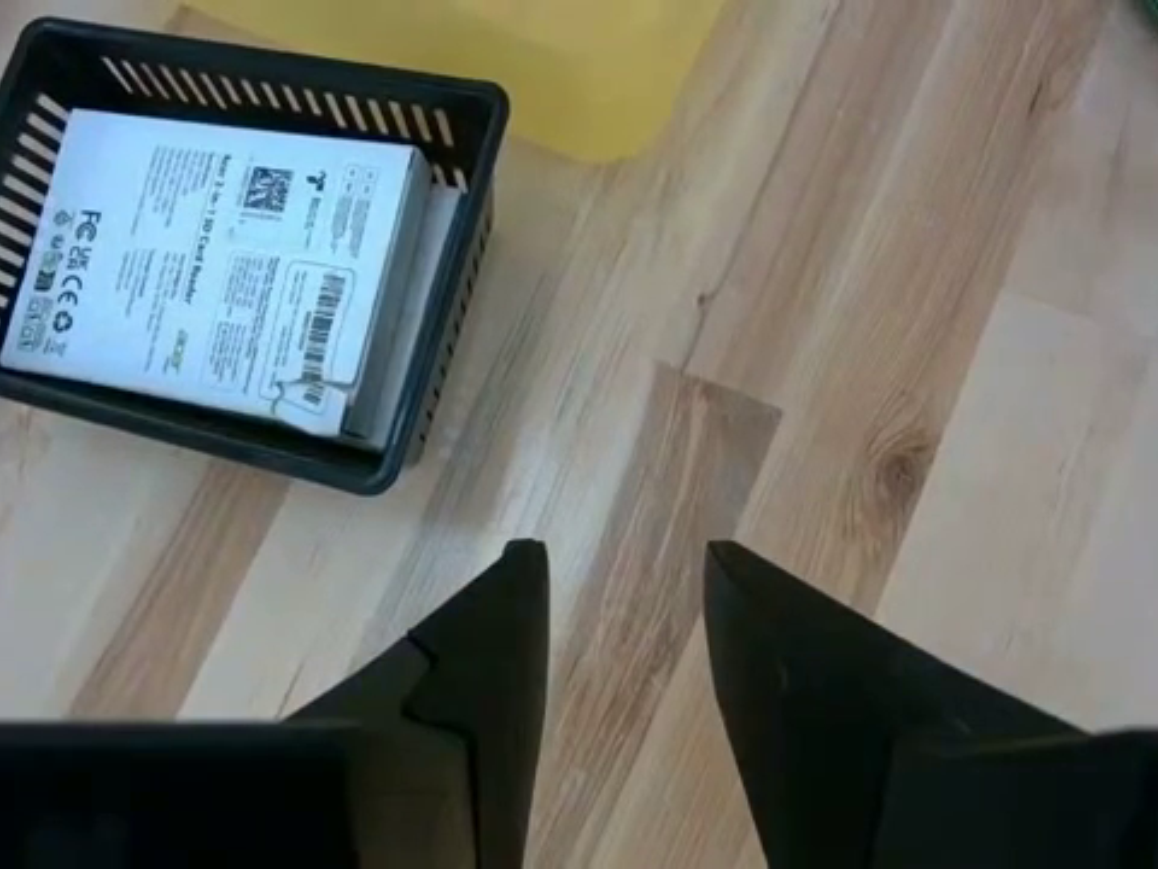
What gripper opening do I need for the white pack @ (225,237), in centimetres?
The white pack @ (225,237): about 8.2 cm.
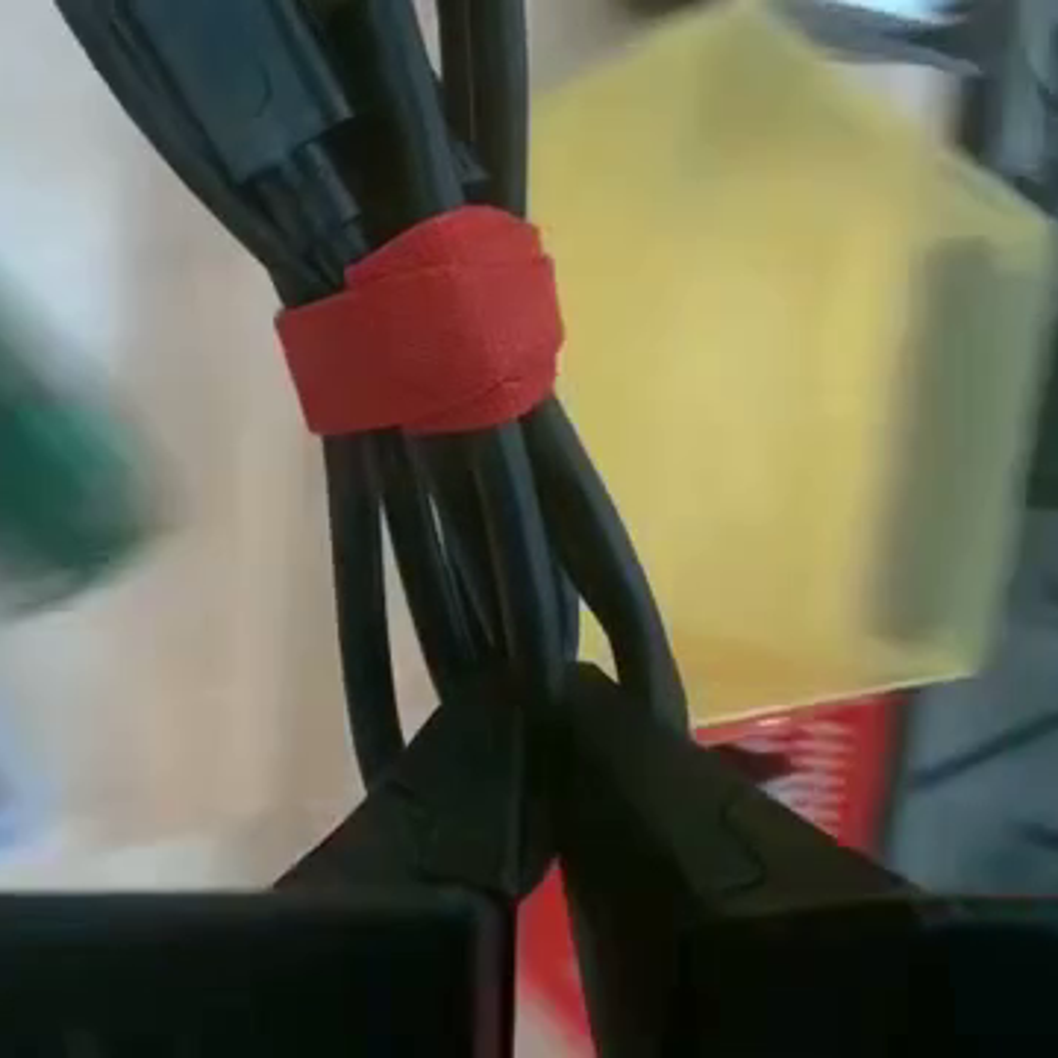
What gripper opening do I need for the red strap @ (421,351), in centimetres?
The red strap @ (421,351): about 1.8 cm.
